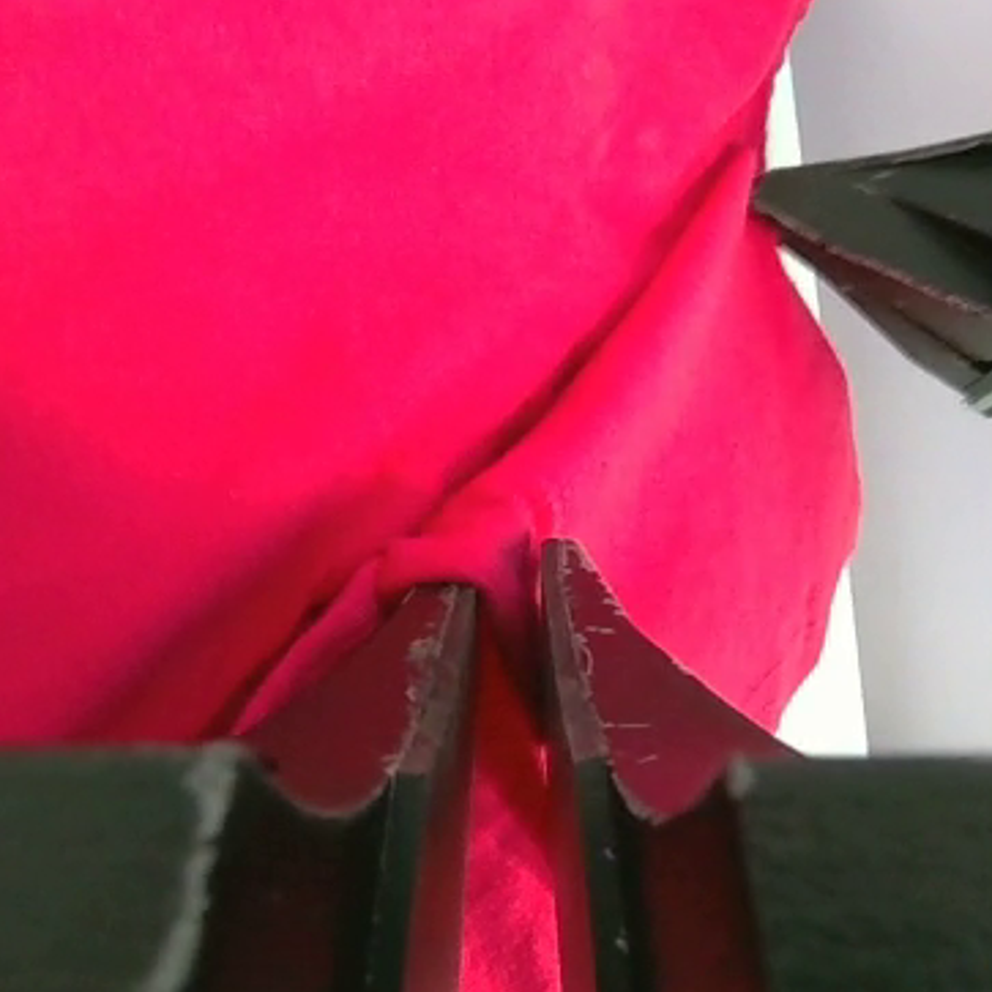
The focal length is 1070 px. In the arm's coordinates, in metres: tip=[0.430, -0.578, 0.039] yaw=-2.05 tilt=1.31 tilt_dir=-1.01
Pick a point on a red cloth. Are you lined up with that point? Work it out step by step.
Red cloth: at (189, 195)
Going straight down, the gripper lands at: (495, 551)
Offset right in the image ≈ -0.054 m
Offset up in the image ≈ 0.036 m
Image right, in the arm's axes = (cos(yaw), sin(yaw)) = (cos(-2.05), sin(-2.05)) = (-0.461, -0.887)
Image up, in the arm's axes = (-sin(yaw), cos(yaw)) = (0.887, -0.461)
Move = offset right * image right + offset up * image up = -0.054 * (-0.461, -0.887) + 0.036 * (0.887, -0.461) = (0.057, 0.031) m
Target = tip + move = (0.430, -0.578) + (0.057, 0.031) = (0.487, -0.547) m
Length of the move = sqrt(0.057^2 + 0.031^2) = 0.065 m
Lined up (within 0.02 m)? 0.065 >= 0.02, so no
